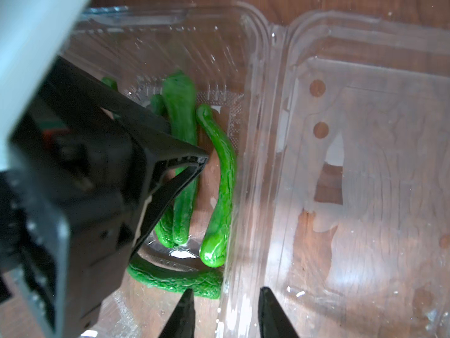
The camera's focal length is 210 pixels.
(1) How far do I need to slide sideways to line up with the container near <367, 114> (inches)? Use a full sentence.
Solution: Centering the tool tip on the container near <367, 114> calls for a sideways translation of 3.0 in right.
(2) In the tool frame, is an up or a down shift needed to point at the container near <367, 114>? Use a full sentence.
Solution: In the end effector's frame, the vertical direction toward the container near <367, 114> is up.
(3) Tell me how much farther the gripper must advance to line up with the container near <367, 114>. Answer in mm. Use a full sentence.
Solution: Along the gripper's pointing direction, the container near <367, 114> lies ahead of the fingertips by 61 mm.
